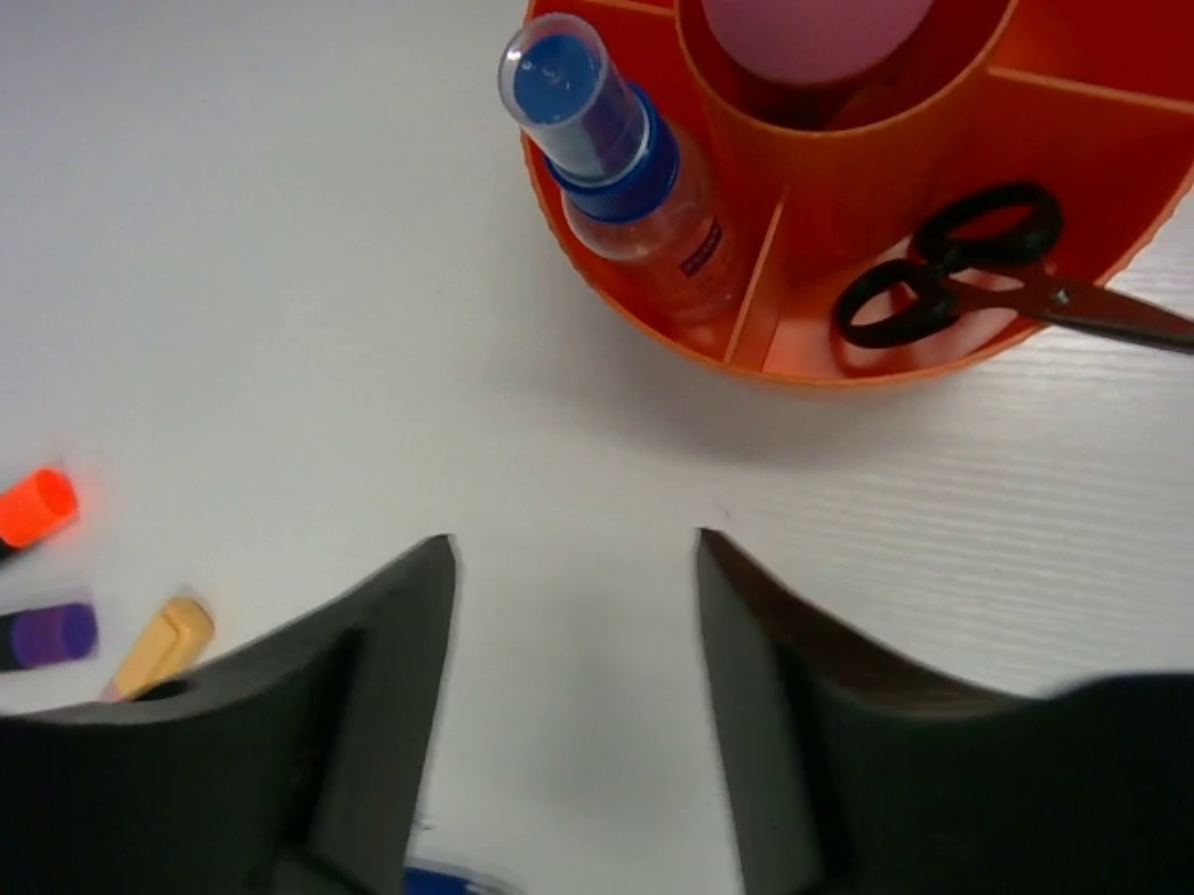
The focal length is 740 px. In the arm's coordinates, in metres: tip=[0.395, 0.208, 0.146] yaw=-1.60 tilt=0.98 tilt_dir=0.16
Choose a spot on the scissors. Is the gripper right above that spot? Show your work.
Scissors: at (1013, 252)
Where the gripper would land: (680, 532)
Gap right in the image ≈ 0.091 m
Gap up in the image ≈ 0.064 m
Image right, in the arm's axes = (cos(yaw), sin(yaw)) = (cos(-1.60), sin(-1.60)) = (-0.029, -1.000)
Image up, in the arm's axes = (-sin(yaw), cos(yaw)) = (1.000, -0.029)
Move = gap right * image right + gap up * image up = 0.091 * (-0.029, -1.000) + 0.064 * (1.000, -0.029) = (0.061, -0.093) m
New position = tip + move = (0.395, 0.208) + (0.061, -0.093) = (0.456, 0.115) m
Distance to move = sqrt(0.061^2 + (-0.093)^2) = 0.111 m
Lined up (within 0.02 m)? 0.111 >= 0.02, so no
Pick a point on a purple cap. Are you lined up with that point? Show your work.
Purple cap: at (51, 634)
Where the gripper would land: (680, 532)
Gap right in the image ≈ -0.279 m
Gap up in the image ≈ -0.043 m
Image right, in the arm's axes = (cos(yaw), sin(yaw)) = (cos(-1.60), sin(-1.60)) = (-0.029, -1.000)
Image up, in the arm's axes = (-sin(yaw), cos(yaw)) = (1.000, -0.029)
Move = gap right * image right + gap up * image up = -0.279 * (-0.029, -1.000) + (-0.043) * (1.000, -0.029) = (-0.035, 0.280) m
New position = tip + move = (0.395, 0.208) + (-0.035, 0.280) = (0.360, 0.488) m
Distance to move = sqrt((-0.035)^2 + 0.280^2) = 0.282 m
Lined up (within 0.02 m)? 0.282 >= 0.02, so no
